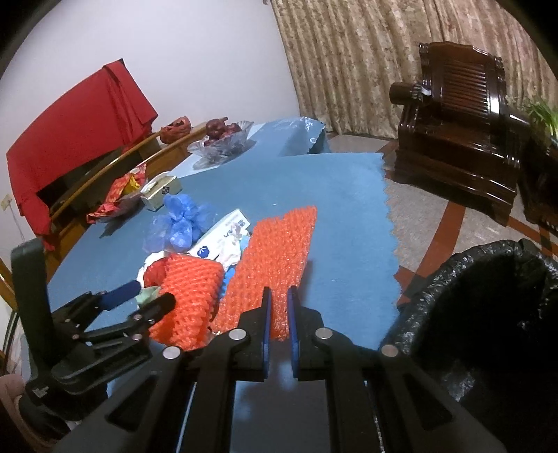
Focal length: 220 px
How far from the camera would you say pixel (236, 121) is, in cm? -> 187.0cm.
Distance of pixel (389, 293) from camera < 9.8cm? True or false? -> False.
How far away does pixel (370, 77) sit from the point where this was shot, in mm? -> 1480mm.
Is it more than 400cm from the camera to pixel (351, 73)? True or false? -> False.
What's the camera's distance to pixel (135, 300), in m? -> 0.308m.
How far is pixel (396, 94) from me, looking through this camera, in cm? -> 84.2cm.
